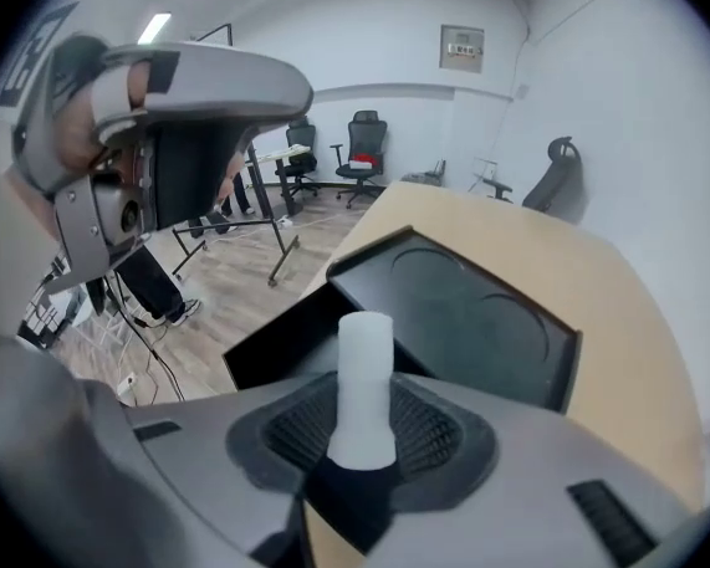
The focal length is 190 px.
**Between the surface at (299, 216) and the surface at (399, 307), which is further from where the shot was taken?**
The surface at (299, 216).

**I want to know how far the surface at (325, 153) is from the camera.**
2.70 m.

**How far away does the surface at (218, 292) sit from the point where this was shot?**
1.52 m.

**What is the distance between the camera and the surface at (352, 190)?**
2.73 m.

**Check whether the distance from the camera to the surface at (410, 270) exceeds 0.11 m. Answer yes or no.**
Yes.

